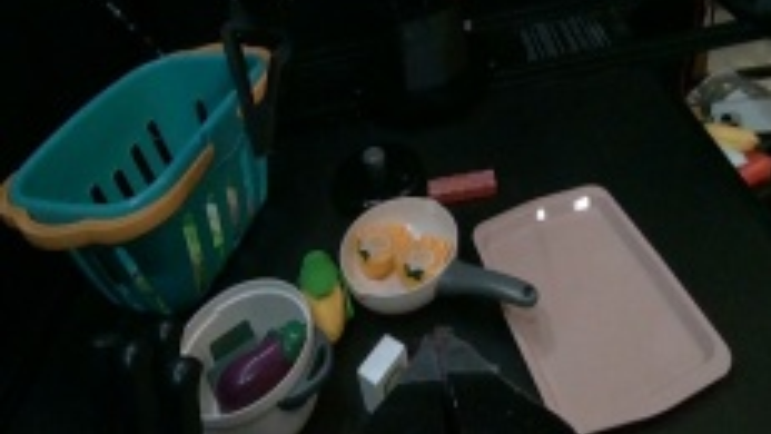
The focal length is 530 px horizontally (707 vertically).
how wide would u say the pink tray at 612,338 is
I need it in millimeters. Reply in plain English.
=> Measured across, the pink tray at 612,338 comes to 132 millimeters.
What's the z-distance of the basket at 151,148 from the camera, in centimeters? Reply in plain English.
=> Along the camera's viewing axis, the basket at 151,148 is 59 centimeters out.
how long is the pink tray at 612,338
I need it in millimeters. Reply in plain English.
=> The true length of the pink tray at 612,338, not its pixel size, is 201 millimeters.
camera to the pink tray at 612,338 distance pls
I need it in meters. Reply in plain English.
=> The estimated depth of the pink tray at 612,338 from the camera is 0.41 meters.
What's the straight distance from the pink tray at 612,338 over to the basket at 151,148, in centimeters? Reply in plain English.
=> A straight line from the pink tray at 612,338 to the basket at 151,148 would be 51 centimeters long.
